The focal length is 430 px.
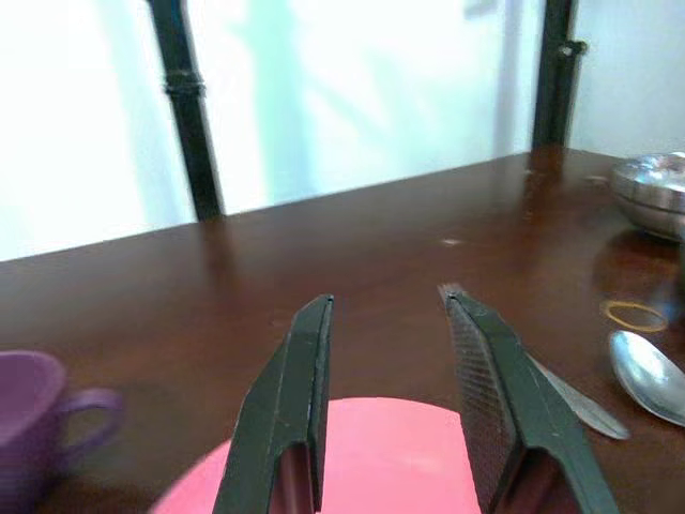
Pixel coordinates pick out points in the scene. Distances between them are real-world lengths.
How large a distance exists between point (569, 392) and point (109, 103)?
745mm

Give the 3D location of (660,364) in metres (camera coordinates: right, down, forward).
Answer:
(0.195, 0.070, 0.266)

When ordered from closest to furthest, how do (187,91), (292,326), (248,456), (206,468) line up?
(248,456) < (292,326) < (206,468) < (187,91)

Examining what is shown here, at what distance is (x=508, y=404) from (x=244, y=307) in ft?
1.100

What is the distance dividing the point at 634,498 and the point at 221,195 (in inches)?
24.98

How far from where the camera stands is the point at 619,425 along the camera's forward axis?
0.797 ft

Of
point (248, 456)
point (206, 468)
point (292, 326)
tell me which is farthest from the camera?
point (206, 468)

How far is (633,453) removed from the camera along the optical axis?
22.8 cm

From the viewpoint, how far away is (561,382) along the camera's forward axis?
270 millimetres

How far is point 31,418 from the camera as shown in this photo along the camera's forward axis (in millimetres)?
201

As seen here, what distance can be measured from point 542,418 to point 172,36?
2.253 feet

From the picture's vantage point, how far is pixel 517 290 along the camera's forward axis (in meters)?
0.377

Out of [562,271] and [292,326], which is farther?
[562,271]

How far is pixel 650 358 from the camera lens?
26.8 centimetres

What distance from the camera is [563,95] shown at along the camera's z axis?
949 mm

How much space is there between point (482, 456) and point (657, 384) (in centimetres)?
24.7

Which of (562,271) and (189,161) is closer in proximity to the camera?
(562,271)

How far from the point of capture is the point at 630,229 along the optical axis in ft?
1.515

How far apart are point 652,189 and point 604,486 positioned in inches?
19.05

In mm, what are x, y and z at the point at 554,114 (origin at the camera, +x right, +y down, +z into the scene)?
(472, -305, 968)

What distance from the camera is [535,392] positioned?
0.072 metres

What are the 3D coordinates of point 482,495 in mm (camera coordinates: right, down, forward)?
(24, 43, 76)
